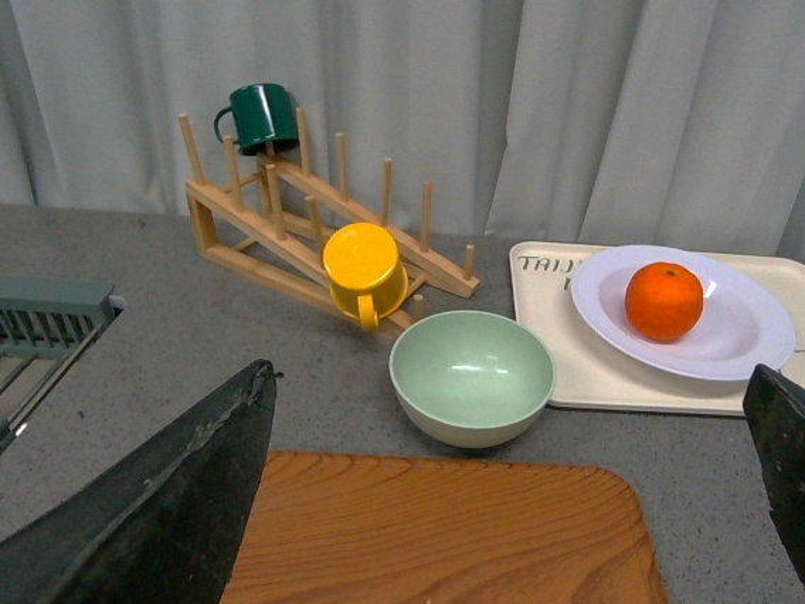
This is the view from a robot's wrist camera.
Would the left arm have the shorter reach to the plate near 744,329, if arms stood at the photo's left and right edges? no
If a hand at the photo's centre reaches for the plate near 744,329, does it go left or right? right
If you stood in front of the camera facing into its lens, which hand would be on the side of the orange near 662,301: left or right? left
